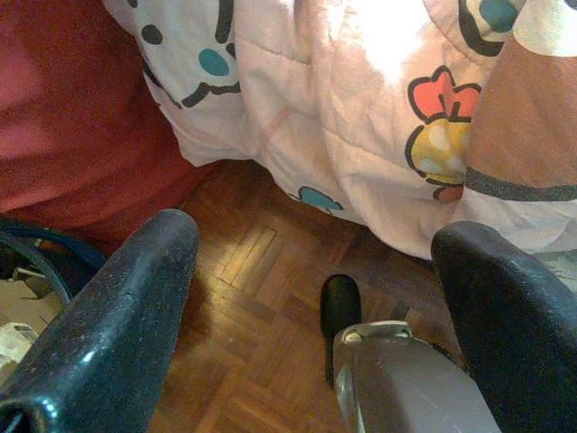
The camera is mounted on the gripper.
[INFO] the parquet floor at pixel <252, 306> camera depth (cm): 65.6
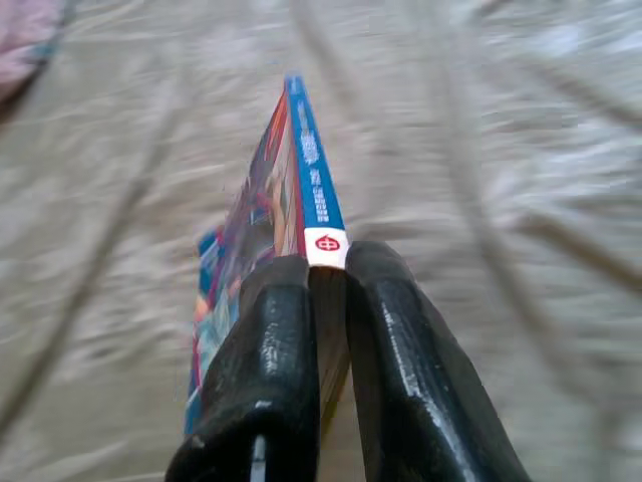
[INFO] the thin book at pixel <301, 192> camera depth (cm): 11.9
